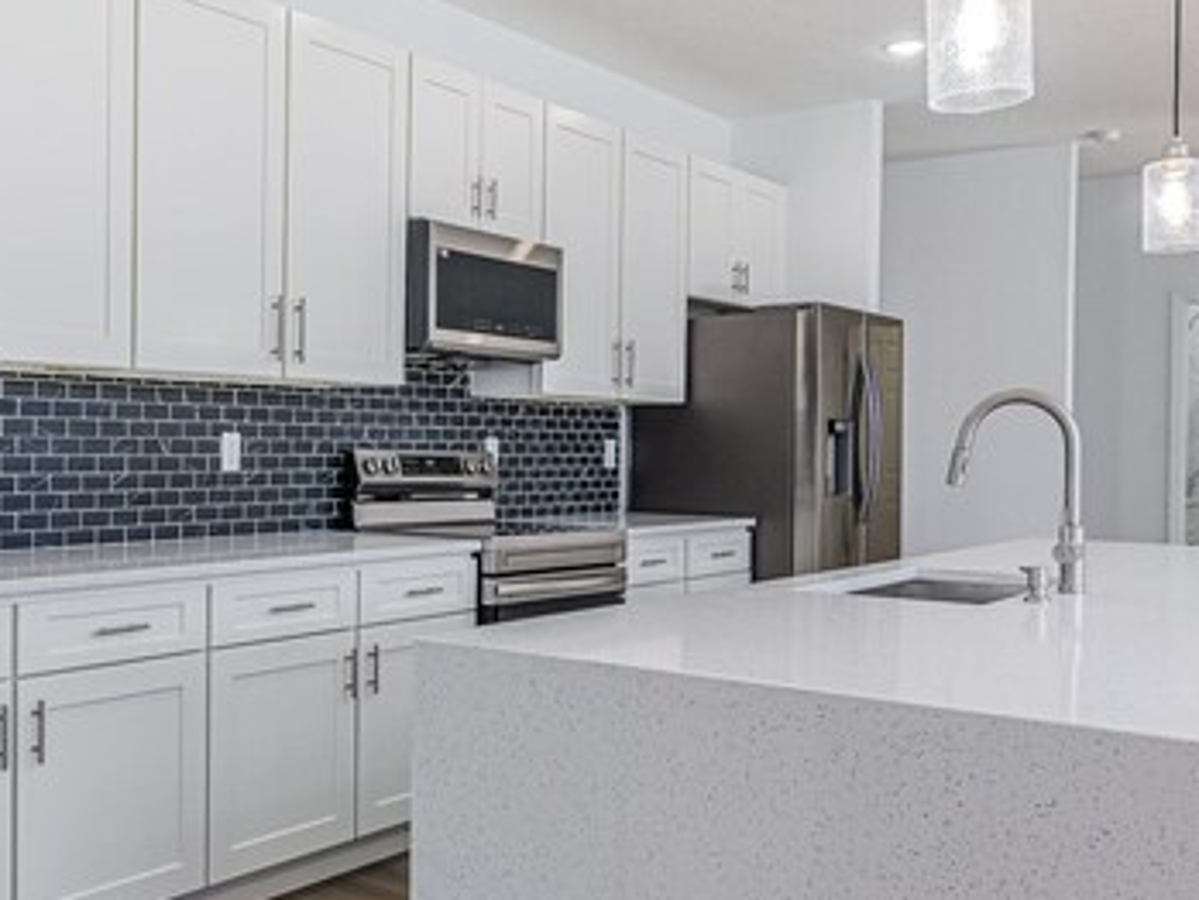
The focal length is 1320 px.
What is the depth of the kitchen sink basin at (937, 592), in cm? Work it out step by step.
Edge pixels: (866, 586), (1021, 596)
Physical size ≈ 32.3 cm
Size in the image = √((1021 − 866)² + (596 − 586)²) = 155 px
Depth = focal length × physical size / size in the image = 1320 × 32.3 / 155 = 275.1 cm
